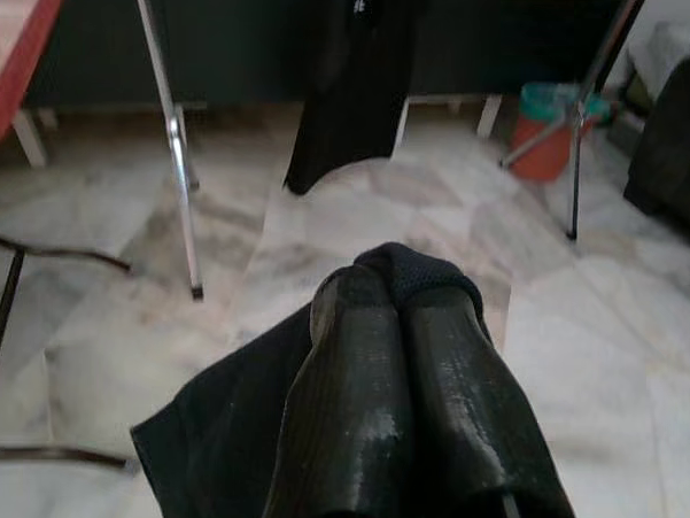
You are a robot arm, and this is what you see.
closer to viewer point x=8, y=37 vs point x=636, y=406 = point x=8, y=37
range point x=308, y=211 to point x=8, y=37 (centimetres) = 105.9
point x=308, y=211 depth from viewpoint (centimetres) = 131.4
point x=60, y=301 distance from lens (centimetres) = 100.2
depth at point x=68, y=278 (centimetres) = 104.9
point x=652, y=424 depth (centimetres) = 93.4
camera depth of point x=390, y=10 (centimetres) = 97.0
